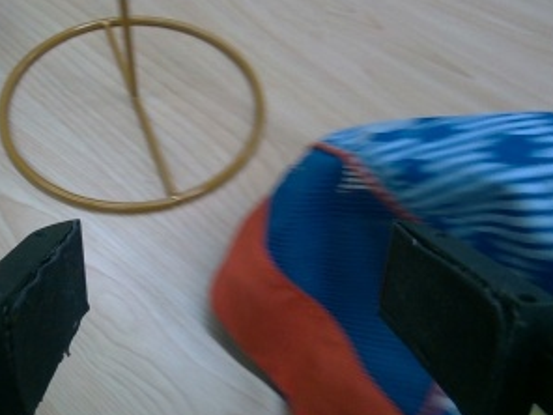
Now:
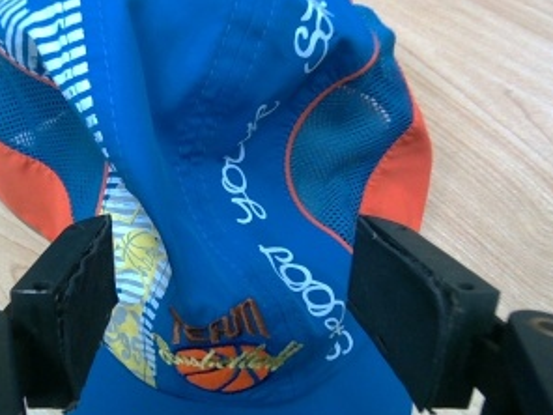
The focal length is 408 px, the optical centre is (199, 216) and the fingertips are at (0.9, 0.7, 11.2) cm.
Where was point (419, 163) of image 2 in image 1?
out of view
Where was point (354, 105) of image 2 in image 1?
out of view
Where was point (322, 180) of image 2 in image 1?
out of view
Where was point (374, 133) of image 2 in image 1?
out of view
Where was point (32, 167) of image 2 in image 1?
[303, 305]
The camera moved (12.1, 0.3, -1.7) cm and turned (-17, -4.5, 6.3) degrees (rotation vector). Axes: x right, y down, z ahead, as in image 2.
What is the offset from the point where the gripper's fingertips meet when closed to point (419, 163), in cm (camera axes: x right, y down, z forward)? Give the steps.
Match in image 1: out of view, so can't triangulate
Estimated depth ≈ 17.7 cm
Right of the camera = (x − centre x) × depth / focal length = (419 − 199) × 17.7 / 408 = 9.5 cm
Down from the camera = (y − centre y) × depth / focal length = (163 − 216) × 17.7 / 408 = -2.3 cm
From the fingertips = (right, down, depth) − fingertips = (9.5, -2.3, 17.7) − (0.9, 0.7, 11.2) = (8.6, -3.0, 6.5) cm
If I closed now, would that point be between the fingertips? no
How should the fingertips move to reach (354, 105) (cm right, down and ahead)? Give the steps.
Match in image 1: out of view, so can't triangulate
Estimated depth ≈ 15.6 cm
Right of the camera = (x − centre x) × depth / focal length = (354 − 199) × 15.6 / 408 = 5.9 cm
Down from the camera = (y − centre y) × depth / focal length = (105 − 216) × 15.6 / 408 = -4.2 cm
From the fingertips = (right, down, depth) − fingertips = (5.9, -4.2, 15.6) − (0.9, 0.7, 11.2) = (5.0, -4.9, 4.4) cm
If I closed now, would that point be between the fingertips? no
